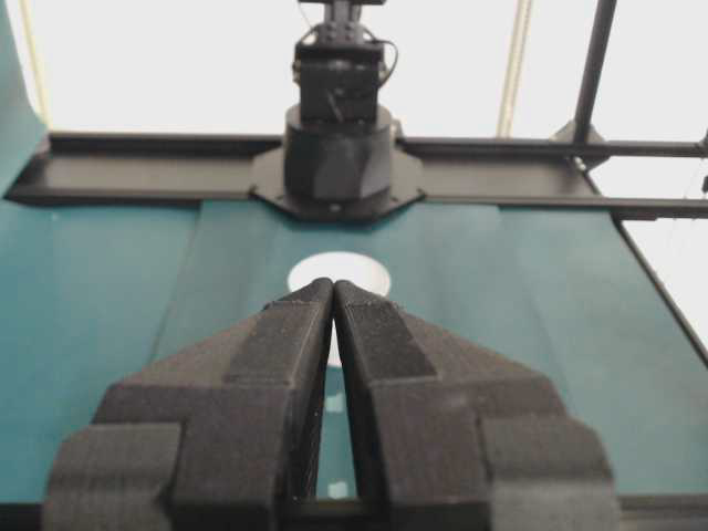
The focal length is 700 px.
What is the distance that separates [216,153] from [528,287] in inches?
18.08

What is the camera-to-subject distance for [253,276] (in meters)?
0.65

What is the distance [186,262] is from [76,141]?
35.5cm

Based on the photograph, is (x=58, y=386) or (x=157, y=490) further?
(x=58, y=386)

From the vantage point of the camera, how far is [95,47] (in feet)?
3.34

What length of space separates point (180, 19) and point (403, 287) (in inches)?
23.37

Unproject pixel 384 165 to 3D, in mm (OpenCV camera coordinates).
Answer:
(48, -105, 775)

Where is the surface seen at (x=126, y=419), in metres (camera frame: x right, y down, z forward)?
(-0.027, 0.020, 0.087)

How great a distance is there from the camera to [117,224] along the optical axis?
2.440 ft

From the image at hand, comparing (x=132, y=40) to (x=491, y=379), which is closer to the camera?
(x=491, y=379)

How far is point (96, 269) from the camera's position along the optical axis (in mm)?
664

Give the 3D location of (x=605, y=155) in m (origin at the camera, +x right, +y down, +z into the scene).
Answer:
(0.352, -0.141, 0.936)

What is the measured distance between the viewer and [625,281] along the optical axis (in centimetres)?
65.5

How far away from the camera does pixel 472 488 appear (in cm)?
7.6

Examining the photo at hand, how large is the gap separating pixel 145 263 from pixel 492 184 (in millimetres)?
418

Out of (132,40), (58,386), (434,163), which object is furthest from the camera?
(132,40)

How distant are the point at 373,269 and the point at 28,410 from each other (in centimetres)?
30.6

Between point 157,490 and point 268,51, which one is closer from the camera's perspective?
point 157,490

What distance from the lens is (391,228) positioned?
73.1cm

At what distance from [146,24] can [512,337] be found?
28.49 inches

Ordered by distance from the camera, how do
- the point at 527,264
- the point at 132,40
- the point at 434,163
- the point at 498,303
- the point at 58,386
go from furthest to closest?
the point at 132,40 > the point at 434,163 > the point at 527,264 > the point at 498,303 > the point at 58,386

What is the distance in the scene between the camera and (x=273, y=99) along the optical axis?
1.07 meters

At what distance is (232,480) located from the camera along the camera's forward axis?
0.253 feet
